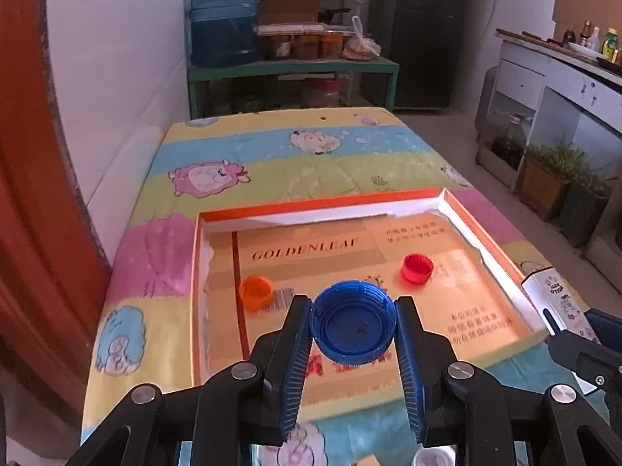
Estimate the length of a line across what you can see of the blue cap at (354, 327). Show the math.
Physical size: about 3.1 cm
Endpoints: (354, 280), (354, 365)
Size in pixels = 365 - 280 = 85 px
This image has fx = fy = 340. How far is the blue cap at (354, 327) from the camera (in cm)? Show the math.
Distance = focal length * physical size / size in pixels = 340 * 3.1 / 85 = 12.4 cm
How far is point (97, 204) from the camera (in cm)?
28.5
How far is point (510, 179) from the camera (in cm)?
158.0
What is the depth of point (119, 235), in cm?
34.0
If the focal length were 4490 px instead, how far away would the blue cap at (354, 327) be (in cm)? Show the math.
Distance = focal length * physical size / size in pixels = 4490 * 3.1 / 85 = 163.8 cm
